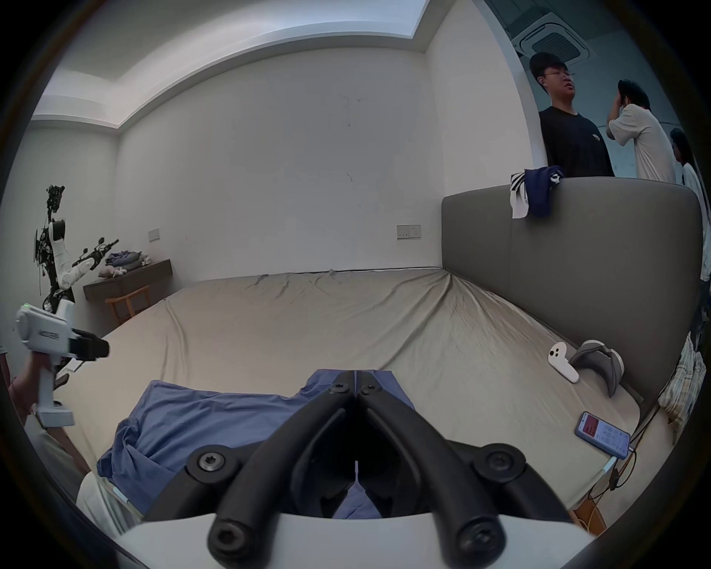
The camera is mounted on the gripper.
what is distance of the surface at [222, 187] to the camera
Its depth is about 124.8 centimeters.

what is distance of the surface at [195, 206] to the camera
Its depth is about 126.5 centimeters.

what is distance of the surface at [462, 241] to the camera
Its depth is about 110.3 centimeters.

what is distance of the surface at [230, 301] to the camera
Its depth is about 96.8 centimeters.

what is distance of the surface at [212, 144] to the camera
Its depth is about 112.9 centimeters.

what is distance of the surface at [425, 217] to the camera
Its depth is about 139.1 centimeters.

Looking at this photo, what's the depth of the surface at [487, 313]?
Somewhere near 69.3 centimeters.

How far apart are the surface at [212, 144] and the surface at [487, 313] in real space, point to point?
Roughly 204.7 centimeters.

